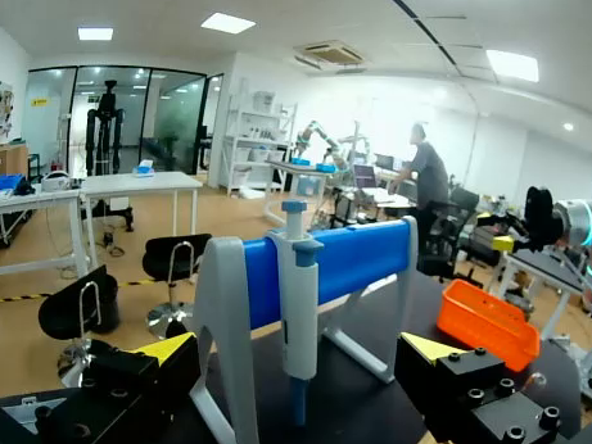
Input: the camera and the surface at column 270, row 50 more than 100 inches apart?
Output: yes
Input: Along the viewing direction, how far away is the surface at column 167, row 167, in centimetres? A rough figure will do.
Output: roughly 532 centimetres
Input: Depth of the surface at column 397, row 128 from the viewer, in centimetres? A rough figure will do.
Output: roughly 548 centimetres
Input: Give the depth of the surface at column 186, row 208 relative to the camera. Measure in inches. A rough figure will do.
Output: roughly 138 inches
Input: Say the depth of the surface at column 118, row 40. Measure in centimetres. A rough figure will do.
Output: roughly 309 centimetres
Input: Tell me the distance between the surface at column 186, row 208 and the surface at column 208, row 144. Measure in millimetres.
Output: roughly 2511 millimetres
